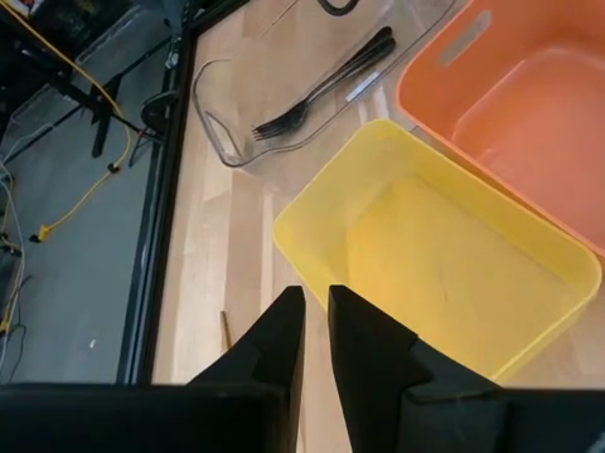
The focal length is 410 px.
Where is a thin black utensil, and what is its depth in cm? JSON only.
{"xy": [380, 45], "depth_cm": 41.9}
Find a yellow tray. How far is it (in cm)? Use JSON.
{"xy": [396, 228], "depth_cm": 33.8}
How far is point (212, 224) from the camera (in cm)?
48.0
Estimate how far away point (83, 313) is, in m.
2.19
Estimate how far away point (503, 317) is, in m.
0.27
